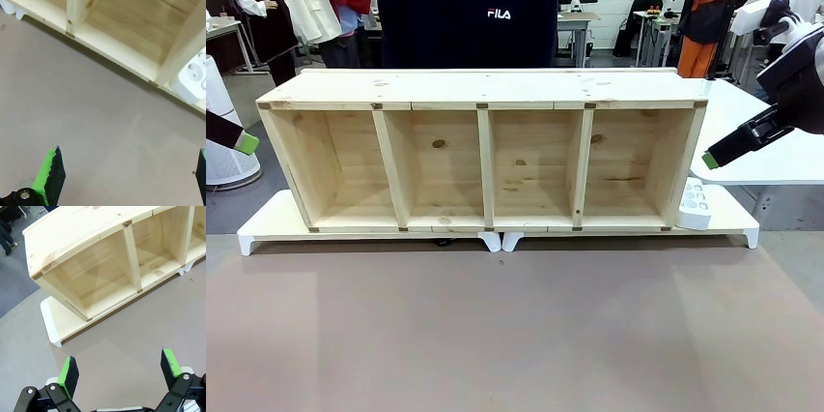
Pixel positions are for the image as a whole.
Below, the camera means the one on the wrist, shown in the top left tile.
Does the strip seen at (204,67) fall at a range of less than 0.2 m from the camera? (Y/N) N
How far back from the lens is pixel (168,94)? Depth: 0.539 m.
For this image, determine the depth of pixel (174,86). Somewhere near 0.470 m.
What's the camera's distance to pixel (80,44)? Approximately 0.540 m.
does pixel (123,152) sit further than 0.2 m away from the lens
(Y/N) Y
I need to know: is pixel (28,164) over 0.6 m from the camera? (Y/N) N
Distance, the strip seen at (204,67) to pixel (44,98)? It's about 0.334 m.
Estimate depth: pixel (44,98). 0.498 m.
